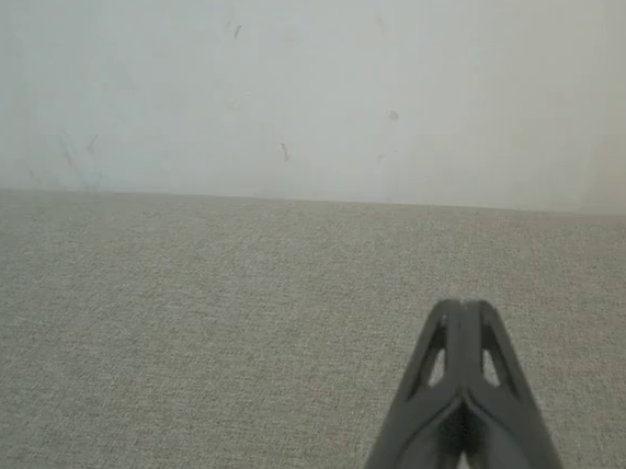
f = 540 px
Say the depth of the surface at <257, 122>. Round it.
63 centimeters, roughly.
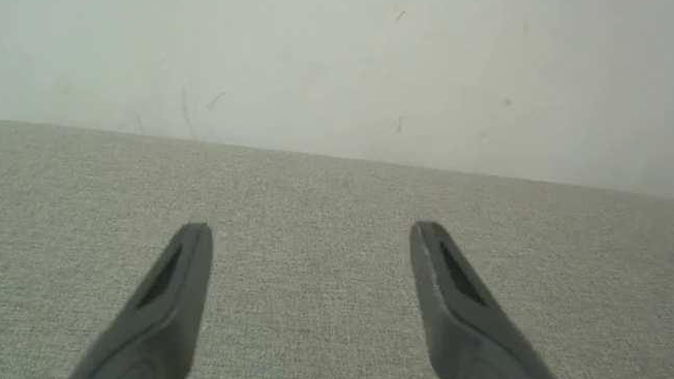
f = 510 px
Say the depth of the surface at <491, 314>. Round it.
8 centimeters, roughly.
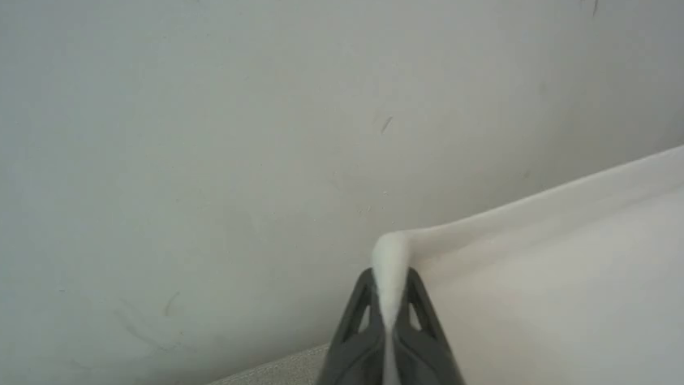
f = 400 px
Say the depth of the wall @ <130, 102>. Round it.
27 centimeters, roughly.
